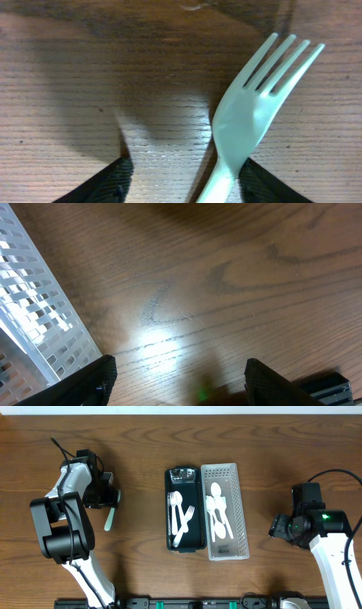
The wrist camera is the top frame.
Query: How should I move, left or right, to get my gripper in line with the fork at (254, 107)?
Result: right
